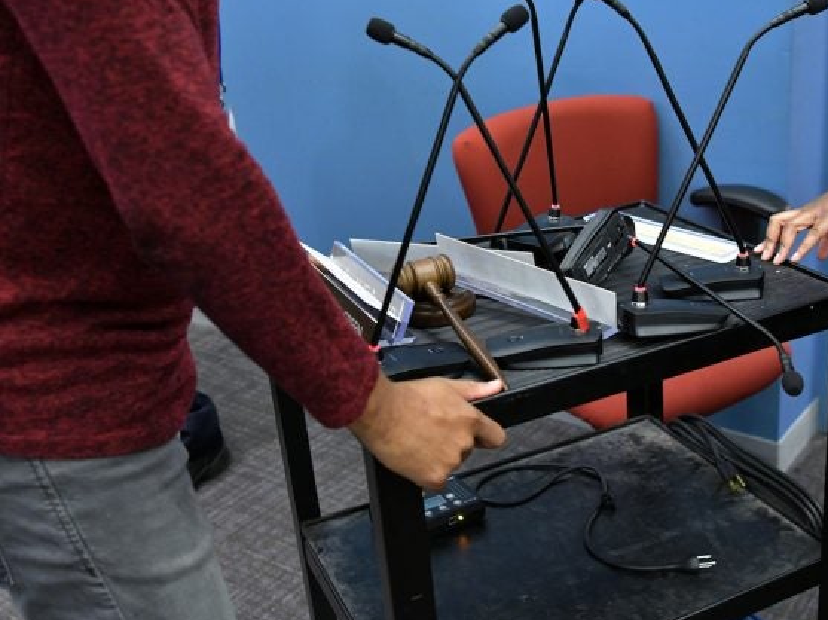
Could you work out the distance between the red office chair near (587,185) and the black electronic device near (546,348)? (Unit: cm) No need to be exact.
136 cm
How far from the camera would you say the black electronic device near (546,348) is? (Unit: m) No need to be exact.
1.78 m
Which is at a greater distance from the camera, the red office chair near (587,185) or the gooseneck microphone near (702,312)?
the red office chair
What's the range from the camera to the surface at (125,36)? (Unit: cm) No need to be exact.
144 cm
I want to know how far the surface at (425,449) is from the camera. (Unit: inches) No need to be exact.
65 in
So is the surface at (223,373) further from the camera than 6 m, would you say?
no
